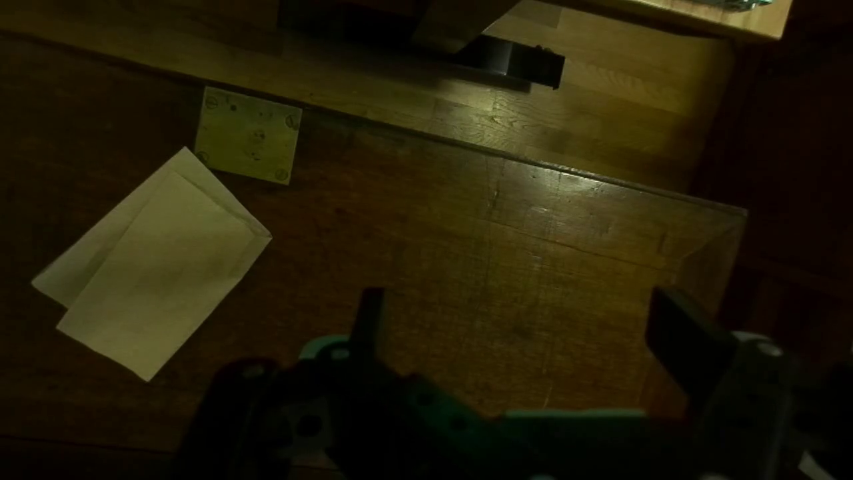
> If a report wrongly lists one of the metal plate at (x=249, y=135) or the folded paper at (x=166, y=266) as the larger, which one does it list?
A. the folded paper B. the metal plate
B
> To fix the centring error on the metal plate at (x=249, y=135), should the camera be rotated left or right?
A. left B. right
A
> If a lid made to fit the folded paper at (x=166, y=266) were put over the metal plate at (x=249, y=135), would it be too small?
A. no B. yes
A
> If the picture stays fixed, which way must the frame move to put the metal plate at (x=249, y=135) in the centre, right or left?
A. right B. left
B
